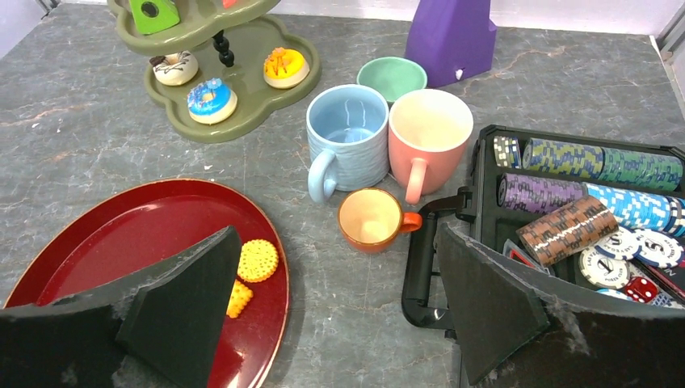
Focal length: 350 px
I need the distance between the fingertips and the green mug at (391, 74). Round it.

38 cm

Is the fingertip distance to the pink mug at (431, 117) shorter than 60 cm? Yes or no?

yes

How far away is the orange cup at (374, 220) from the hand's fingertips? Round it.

20 cm

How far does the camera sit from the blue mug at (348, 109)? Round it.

42 cm

